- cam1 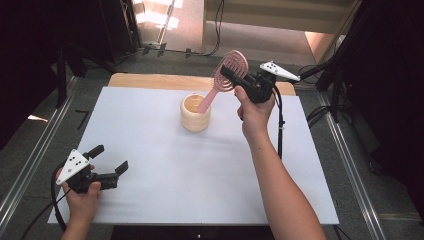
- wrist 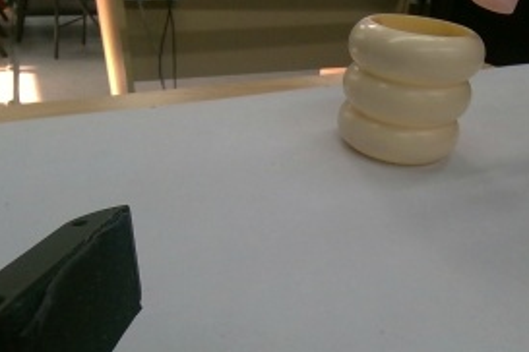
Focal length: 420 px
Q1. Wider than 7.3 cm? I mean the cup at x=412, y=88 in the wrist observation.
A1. Yes.

